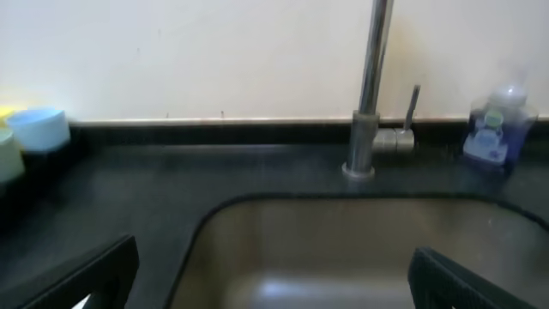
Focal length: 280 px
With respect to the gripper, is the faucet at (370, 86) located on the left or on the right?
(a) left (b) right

(b) right

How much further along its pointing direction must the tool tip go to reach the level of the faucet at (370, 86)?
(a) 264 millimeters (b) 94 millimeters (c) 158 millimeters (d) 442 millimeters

(a) 264 millimeters

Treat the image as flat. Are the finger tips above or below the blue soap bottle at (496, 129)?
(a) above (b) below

(b) below

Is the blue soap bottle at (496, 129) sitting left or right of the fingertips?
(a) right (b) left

(a) right

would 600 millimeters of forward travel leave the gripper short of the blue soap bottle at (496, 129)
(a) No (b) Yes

(a) No

